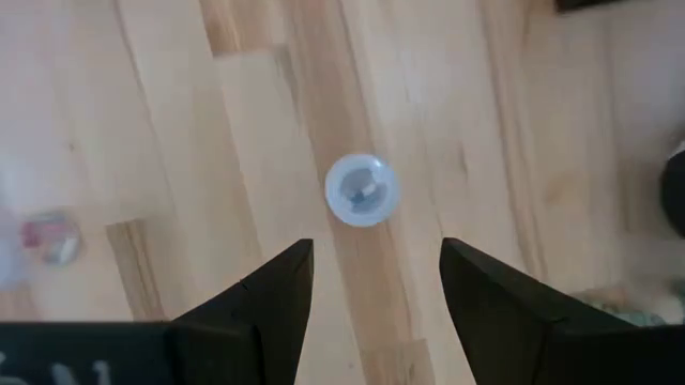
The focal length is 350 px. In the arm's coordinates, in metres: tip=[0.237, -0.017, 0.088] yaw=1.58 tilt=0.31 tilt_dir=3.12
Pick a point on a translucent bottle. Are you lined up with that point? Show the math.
Translucent bottle: at (362, 191)
Where the gripper would land: (361, 216)
Offset right in the image ≈ 0.001 m
Offset up in the image ≈ 0.014 m
Image right, in the arm's axes = (cos(yaw), sin(yaw)) = (cos(1.58), sin(1.58)) = (-0.009, 1.000)
Image up, in the arm's axes = (-sin(yaw), cos(yaw)) = (-1.000, -0.009)
Move = offset right × image right + offset up × image up = 0.001 × (-0.009, 1.000) + 0.014 × (-1.000, -0.009) = (-0.014, 0.001) m
Goal = tip + move = (0.237, -0.017) + (-0.014, 0.001) = (0.223, -0.016) m
Distance to move = √((-0.014)² + 0.001²) = 0.014 m
Lined up (within 0.02 m)? 0.014 < 0.02, so yes
